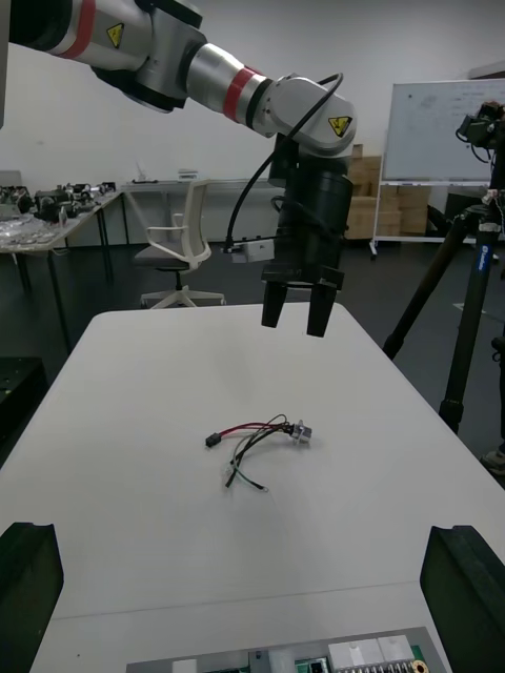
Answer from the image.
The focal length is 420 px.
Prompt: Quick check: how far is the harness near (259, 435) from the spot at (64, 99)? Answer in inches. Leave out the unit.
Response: 190.1

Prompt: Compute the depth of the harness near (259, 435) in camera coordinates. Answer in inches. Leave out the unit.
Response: 26.6

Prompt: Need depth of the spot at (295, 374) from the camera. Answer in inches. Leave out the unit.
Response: 33.8

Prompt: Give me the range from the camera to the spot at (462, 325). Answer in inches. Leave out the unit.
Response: 38.8

